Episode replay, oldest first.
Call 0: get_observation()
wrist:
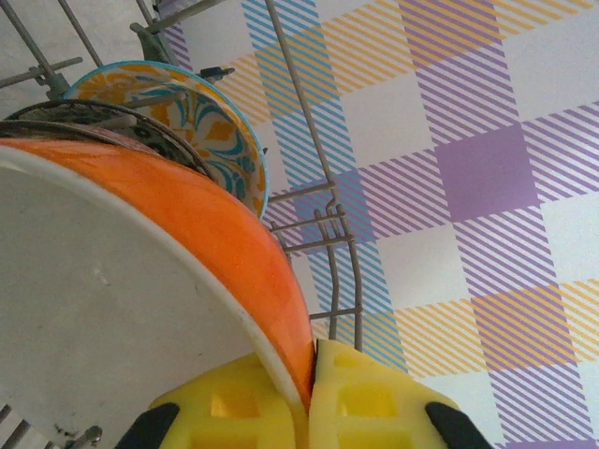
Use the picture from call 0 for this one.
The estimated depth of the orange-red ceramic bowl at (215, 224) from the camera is 7 cm.
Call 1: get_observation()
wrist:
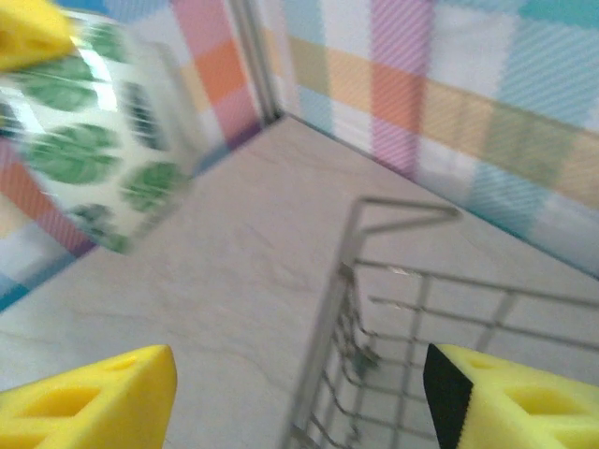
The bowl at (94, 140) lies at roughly 13 cm from the camera.
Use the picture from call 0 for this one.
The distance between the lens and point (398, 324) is 44 cm.
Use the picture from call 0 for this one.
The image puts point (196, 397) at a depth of 7 cm.
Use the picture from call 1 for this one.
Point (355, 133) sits 62 cm from the camera.
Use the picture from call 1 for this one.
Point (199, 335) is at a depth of 47 cm.
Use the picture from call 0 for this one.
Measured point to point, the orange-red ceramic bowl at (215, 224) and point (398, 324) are 41 cm apart.
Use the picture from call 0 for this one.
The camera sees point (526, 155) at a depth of 38 cm.
